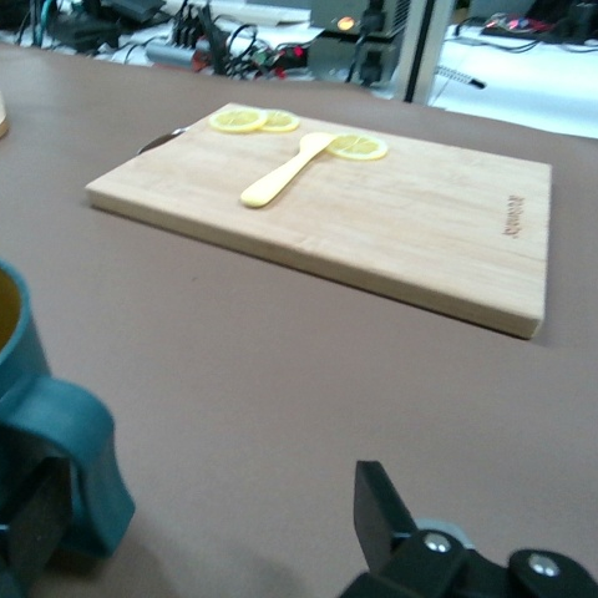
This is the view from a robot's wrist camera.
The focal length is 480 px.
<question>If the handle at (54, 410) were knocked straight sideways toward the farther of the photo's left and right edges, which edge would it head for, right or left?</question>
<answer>right</answer>
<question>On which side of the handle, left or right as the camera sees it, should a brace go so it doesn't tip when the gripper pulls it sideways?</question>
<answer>right</answer>
